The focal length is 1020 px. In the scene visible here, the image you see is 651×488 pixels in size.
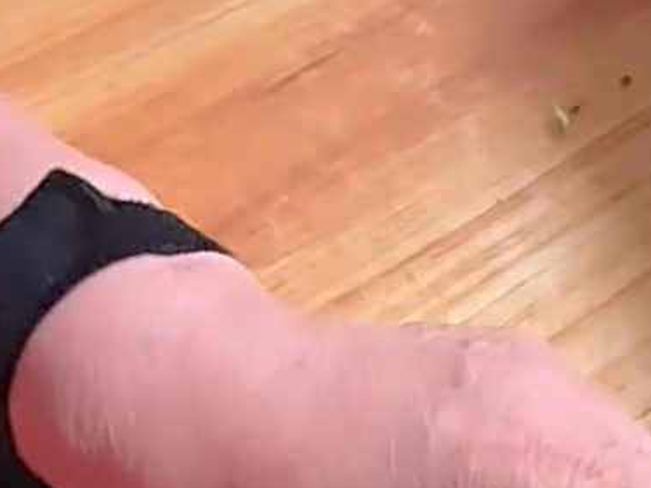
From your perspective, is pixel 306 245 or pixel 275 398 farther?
pixel 306 245

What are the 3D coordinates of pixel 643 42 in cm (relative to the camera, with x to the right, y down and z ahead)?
(9.4, -6.0, 29.1)

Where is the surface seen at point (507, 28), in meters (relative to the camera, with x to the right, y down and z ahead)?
(0.055, -0.065, 0.300)

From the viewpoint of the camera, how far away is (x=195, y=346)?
0.199 meters

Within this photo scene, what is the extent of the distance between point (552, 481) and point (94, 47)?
21.1 cm

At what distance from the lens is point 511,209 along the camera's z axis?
27.8 centimetres

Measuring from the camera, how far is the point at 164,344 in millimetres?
198

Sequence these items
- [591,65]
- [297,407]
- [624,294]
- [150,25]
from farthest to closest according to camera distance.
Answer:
[150,25] → [591,65] → [624,294] → [297,407]

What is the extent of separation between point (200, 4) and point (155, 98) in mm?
35

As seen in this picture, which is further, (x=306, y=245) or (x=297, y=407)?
(x=306, y=245)

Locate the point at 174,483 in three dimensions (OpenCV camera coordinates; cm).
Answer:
(-2.5, 4.0, 18.3)

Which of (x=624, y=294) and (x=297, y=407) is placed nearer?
(x=297, y=407)

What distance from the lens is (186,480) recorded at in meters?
0.182

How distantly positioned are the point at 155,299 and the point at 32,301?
2.2 cm

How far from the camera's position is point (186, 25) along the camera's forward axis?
319 mm

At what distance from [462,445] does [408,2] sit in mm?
175

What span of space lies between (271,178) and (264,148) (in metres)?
0.010

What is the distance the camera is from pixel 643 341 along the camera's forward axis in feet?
0.848

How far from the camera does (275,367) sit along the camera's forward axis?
19.7cm

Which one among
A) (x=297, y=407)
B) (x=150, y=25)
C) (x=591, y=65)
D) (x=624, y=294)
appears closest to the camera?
(x=297, y=407)

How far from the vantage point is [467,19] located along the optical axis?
0.304 metres

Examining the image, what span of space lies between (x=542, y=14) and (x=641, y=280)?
8.9 cm

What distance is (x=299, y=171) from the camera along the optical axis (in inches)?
11.48
